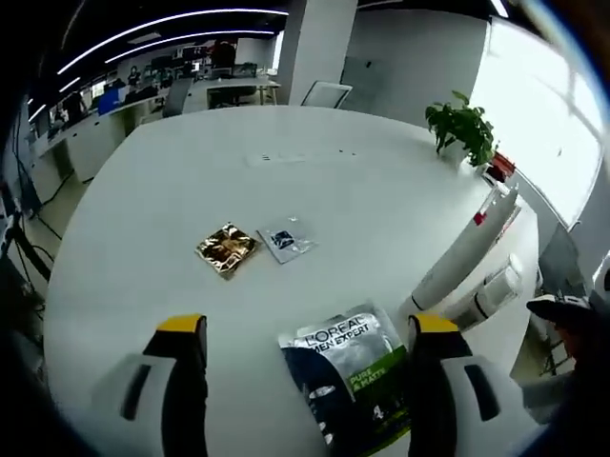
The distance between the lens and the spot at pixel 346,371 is 14.7 centimeters.
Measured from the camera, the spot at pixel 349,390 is 13.3 centimeters away.
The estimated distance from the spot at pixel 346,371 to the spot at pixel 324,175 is 33.9 centimeters.
